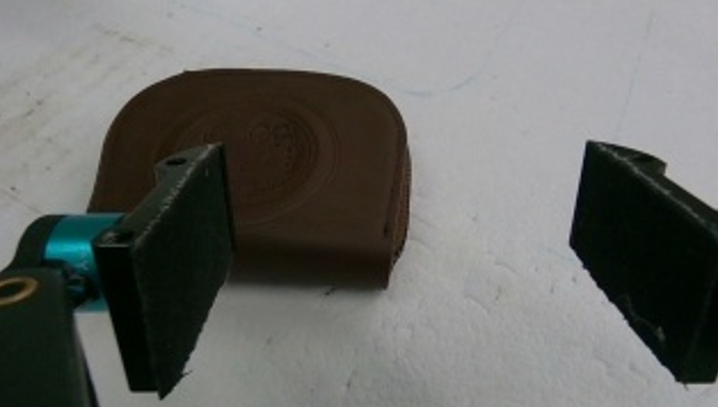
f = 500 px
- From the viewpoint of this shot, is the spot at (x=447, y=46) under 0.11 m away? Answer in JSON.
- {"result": false}
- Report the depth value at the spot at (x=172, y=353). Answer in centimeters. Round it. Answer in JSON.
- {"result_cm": 8}
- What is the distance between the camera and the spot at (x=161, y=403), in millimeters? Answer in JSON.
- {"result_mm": 146}
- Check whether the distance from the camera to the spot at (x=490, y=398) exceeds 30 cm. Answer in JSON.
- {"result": false}
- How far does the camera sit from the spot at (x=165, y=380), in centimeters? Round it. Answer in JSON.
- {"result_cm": 8}
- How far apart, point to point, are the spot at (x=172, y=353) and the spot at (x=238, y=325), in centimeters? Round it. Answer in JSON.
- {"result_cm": 8}
